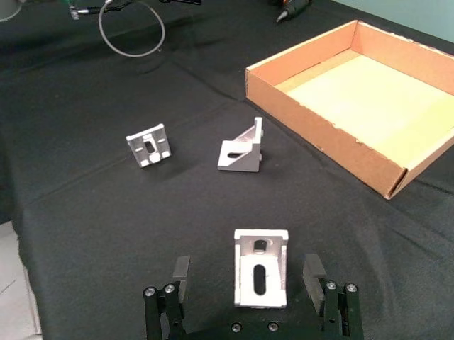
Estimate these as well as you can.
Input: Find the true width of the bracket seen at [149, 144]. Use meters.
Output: Approximately 0.034 meters.
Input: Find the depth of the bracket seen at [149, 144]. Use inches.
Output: Around 10.7 inches.
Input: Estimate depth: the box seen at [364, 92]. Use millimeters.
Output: Close to 345 millimeters.
